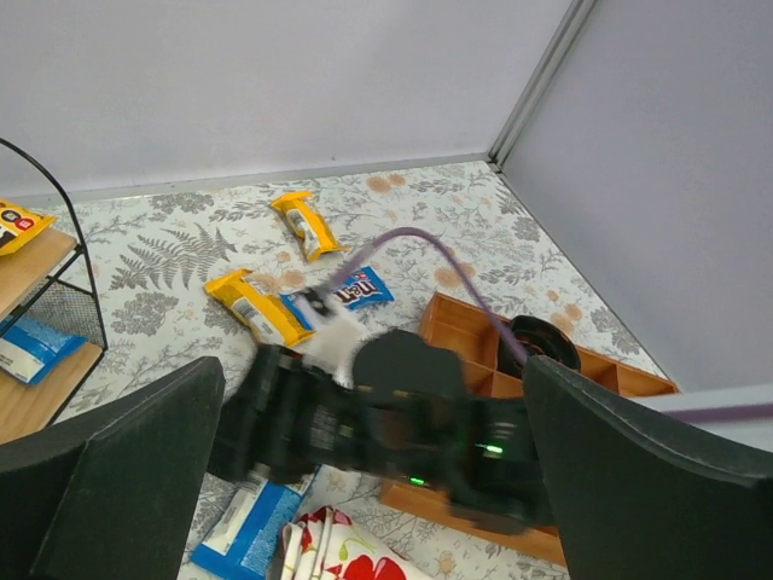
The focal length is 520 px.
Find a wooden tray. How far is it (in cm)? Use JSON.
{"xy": [457, 329], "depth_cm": 68.3}
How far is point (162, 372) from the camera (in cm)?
53.5
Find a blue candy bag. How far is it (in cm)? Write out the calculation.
Position in the image: (33, 344)
Endpoints: (13, 327), (53, 367)
Size in pixels = √((53 - 13)² + (367 - 327)²) = 57 px
Physical size ≈ 5.3 cm
Depth = focal length × physical size / size in pixels = 520 × 5.3 / 57 = 48.4 cm
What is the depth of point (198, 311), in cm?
59.3
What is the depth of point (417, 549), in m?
0.500
